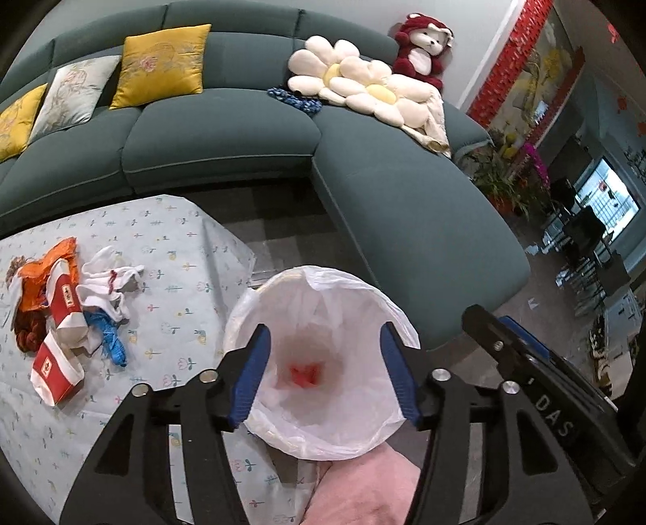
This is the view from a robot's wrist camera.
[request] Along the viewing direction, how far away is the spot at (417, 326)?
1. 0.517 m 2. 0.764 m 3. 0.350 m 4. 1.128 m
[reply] 1
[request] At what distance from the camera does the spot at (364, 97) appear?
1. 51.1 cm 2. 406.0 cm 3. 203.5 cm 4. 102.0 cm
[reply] 4
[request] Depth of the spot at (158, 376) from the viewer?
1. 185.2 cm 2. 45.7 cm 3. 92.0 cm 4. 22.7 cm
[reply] 4
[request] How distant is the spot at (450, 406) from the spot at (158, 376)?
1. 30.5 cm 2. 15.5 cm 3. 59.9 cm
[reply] 1
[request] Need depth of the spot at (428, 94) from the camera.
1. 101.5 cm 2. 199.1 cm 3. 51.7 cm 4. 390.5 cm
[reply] 1
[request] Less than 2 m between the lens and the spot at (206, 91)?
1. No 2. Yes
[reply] 2
